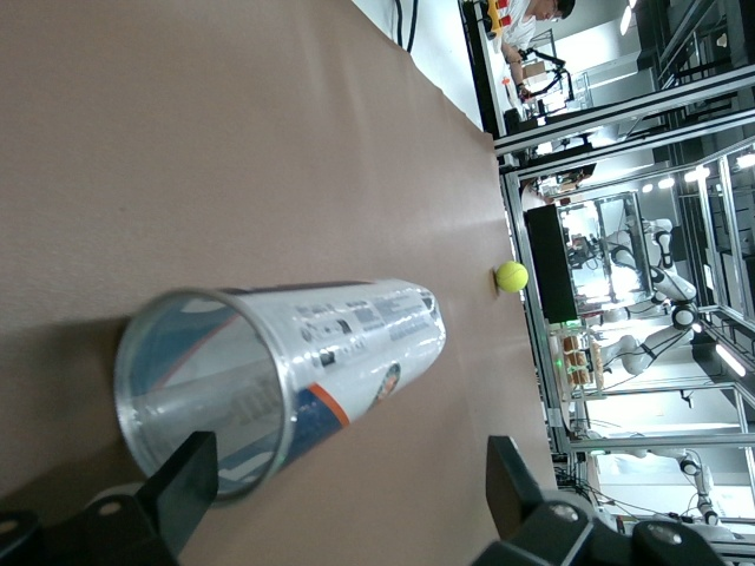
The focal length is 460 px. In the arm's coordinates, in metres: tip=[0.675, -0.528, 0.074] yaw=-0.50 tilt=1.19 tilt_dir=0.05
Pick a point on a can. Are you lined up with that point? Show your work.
Can: at (274, 368)
Going straight down, the gripper lands at: (195, 467)
Offset right in the image ≈ -0.042 m (measured parallel to the ground, though from here the point appears right of the landing spot)
Offset up in the image ≈ 0.026 m
Image right, in the arm's axes = (cos(yaw), sin(yaw)) = (cos(-0.50), sin(-0.50)) = (0.878, -0.479)
Image up, in the arm's axes = (-sin(yaw), cos(yaw)) = (0.479, 0.878)
Move = offset right * image right + offset up * image up = -0.042 * (0.878, -0.479) + 0.026 * (0.479, 0.878) = (-0.024, 0.043) m
Goal = tip + move = (0.675, -0.528) + (-0.024, 0.043) = (0.651, -0.485) m
Length of the move = sqrt((-0.024)^2 + 0.043^2) = 0.049 m
Lined up (within 0.02 m)? 0.049 >= 0.02, so no
